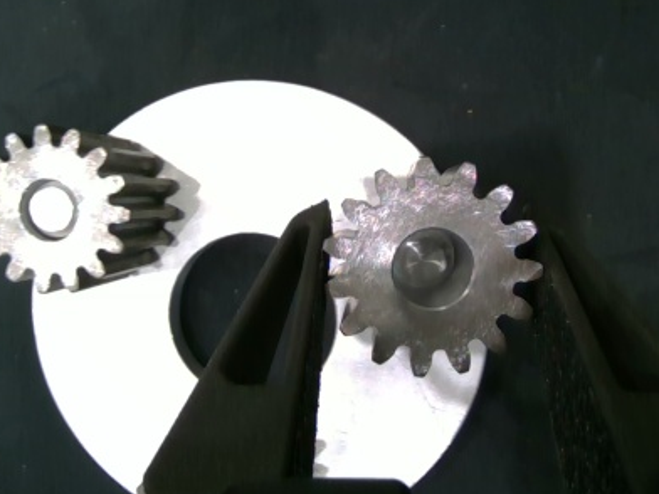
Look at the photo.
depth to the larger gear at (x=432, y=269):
10.5 centimeters
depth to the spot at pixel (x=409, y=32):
15.7 centimeters
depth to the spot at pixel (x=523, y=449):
16.3 centimeters
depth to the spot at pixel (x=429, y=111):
15.8 centimeters
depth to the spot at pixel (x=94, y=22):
17.1 centimeters
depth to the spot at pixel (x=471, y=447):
16.6 centimeters
